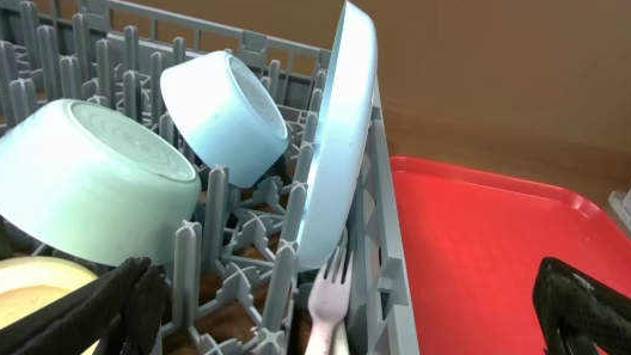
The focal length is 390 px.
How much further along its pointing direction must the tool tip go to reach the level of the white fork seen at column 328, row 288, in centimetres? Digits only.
11.3
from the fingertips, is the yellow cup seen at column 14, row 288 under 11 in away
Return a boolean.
True
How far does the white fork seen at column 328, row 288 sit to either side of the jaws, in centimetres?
1.3 to the left
